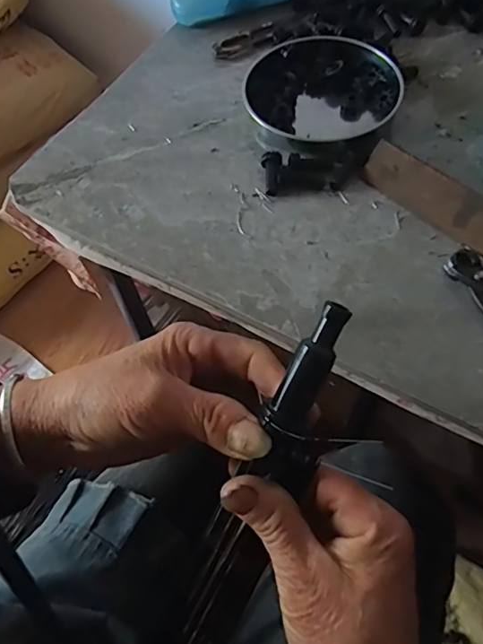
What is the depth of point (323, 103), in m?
0.47
